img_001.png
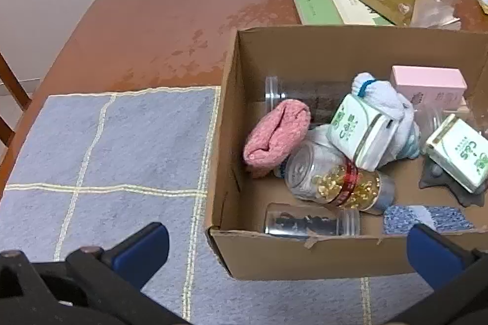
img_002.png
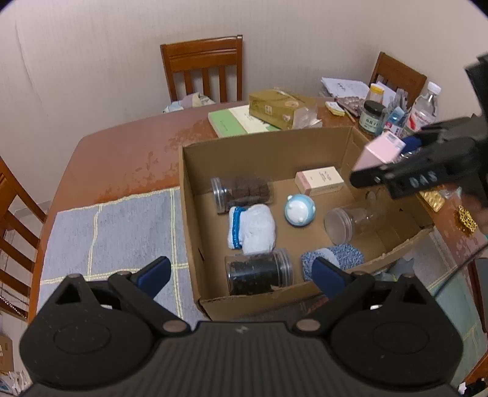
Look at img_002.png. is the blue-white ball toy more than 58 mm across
no
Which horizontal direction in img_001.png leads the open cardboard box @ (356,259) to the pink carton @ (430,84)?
right
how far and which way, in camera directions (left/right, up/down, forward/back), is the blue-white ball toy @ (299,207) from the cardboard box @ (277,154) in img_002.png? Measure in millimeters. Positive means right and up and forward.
(+24, -83, -40)
